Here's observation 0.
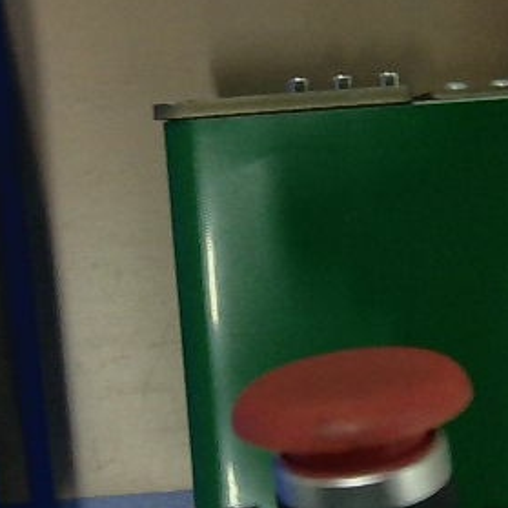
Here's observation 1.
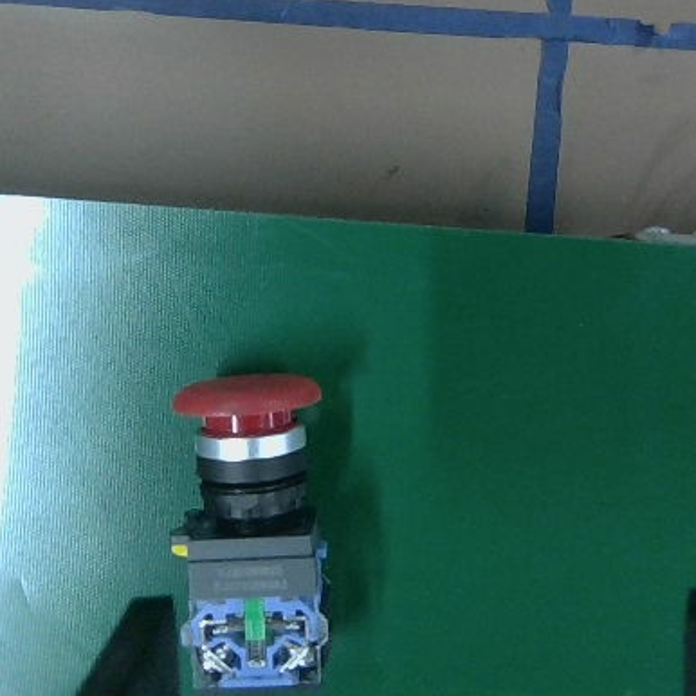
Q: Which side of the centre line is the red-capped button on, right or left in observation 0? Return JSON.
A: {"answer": "right"}
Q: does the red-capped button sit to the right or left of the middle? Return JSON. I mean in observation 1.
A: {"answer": "left"}
